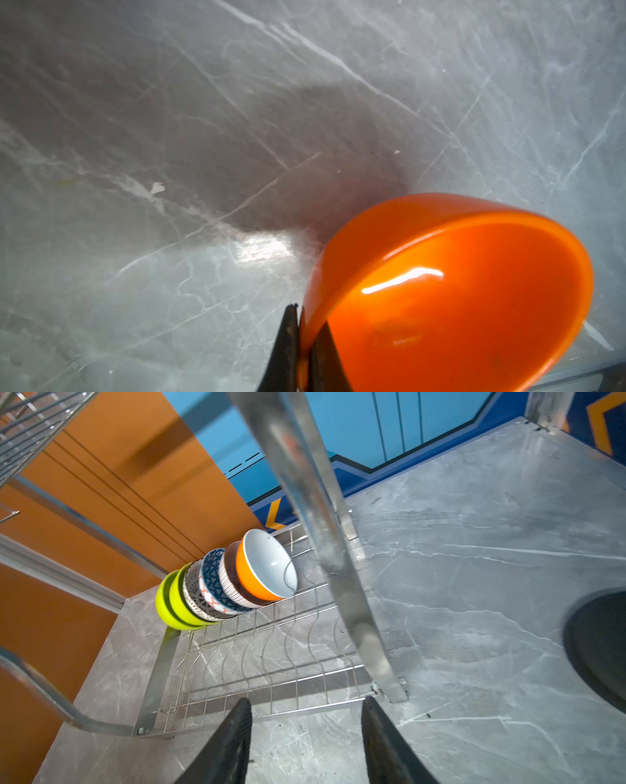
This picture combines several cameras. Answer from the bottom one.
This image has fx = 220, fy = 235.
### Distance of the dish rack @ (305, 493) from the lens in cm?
From where the picture was taken, the dish rack @ (305, 493) is about 11.8cm away.

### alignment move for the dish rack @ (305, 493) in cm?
Relative to where the gripper currently aims, the dish rack @ (305, 493) lies 0.2cm to the left and 7.5cm up.

